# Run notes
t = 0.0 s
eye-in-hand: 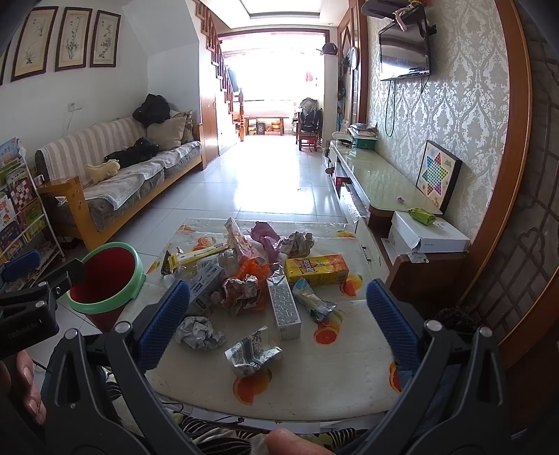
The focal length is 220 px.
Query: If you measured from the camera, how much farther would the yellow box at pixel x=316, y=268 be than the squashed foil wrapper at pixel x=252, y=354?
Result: By about 0.15 meters.
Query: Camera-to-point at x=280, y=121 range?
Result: Its depth is about 4.72 meters.
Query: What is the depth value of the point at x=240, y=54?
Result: 3.41 meters, roughly.
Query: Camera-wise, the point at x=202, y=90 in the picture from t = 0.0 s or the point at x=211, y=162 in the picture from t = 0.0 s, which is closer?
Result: The point at x=202, y=90 in the picture from t = 0.0 s is nearer.
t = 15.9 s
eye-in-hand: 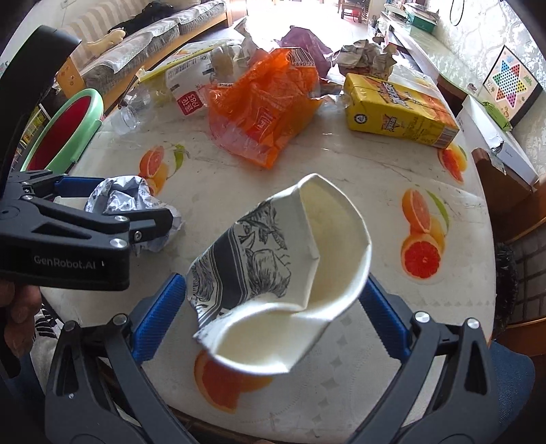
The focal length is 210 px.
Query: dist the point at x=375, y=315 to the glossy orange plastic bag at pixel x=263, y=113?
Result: I get 0.16 meters.
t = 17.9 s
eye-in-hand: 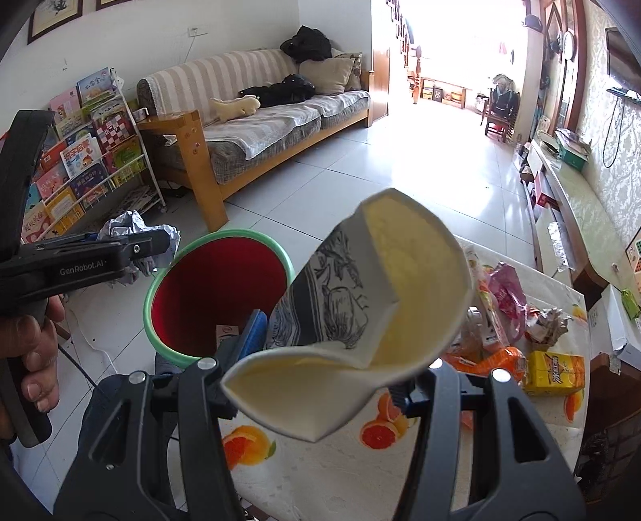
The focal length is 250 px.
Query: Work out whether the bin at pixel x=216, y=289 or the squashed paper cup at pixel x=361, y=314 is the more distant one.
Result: Probably the bin.
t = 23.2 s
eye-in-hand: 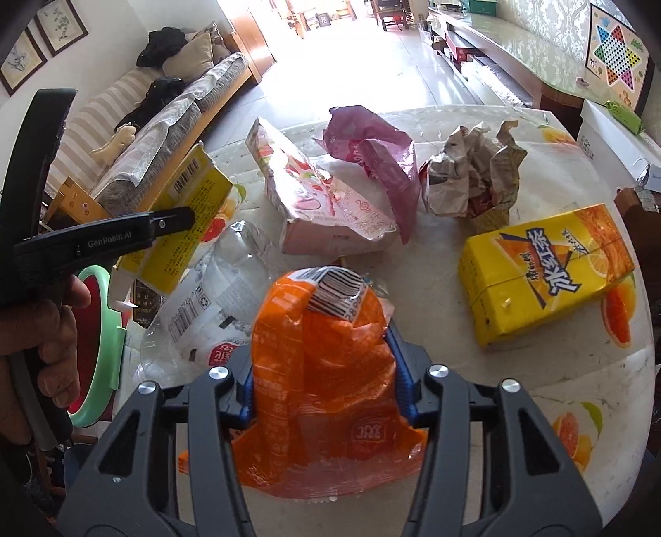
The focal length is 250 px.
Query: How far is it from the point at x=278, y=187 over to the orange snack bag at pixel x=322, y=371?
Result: My estimate is 0.10 meters.
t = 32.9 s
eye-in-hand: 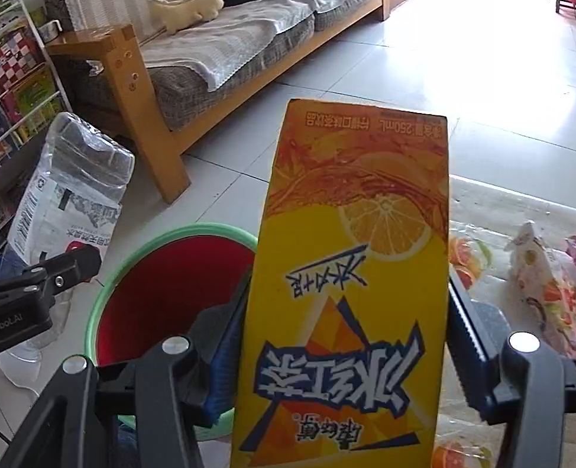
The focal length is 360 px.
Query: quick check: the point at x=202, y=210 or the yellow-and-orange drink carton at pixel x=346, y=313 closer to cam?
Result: I'd say the yellow-and-orange drink carton at pixel x=346, y=313.
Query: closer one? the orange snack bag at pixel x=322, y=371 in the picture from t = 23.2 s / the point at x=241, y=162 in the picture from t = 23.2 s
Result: Should be the orange snack bag at pixel x=322, y=371 in the picture from t = 23.2 s.
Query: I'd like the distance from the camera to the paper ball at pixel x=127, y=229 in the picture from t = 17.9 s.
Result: About 0.14 meters.
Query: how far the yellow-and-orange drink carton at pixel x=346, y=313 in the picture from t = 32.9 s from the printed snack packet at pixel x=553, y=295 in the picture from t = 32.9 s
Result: Just about 0.27 meters.
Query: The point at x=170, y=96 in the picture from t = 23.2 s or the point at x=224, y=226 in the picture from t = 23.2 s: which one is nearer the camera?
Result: The point at x=224, y=226 in the picture from t = 23.2 s is the nearer one.
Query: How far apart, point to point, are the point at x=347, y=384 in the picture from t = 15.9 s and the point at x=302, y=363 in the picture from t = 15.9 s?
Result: That's roughly 0.04 meters.
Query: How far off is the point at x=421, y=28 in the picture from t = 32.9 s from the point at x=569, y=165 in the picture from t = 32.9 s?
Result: About 1.41 meters apart.
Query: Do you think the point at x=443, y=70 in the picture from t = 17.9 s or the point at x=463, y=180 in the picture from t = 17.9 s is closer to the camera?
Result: Pretty sure it's the point at x=463, y=180 in the picture from t = 17.9 s.
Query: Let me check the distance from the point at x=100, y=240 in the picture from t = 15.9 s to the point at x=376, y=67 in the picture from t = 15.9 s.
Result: My estimate is 0.28 meters.
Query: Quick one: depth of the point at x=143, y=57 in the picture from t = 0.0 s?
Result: Around 1.79 meters.
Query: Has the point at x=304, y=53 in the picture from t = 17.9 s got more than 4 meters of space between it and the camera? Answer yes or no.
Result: no
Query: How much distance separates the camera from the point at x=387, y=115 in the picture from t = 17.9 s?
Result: Somewhere near 2.52 meters.
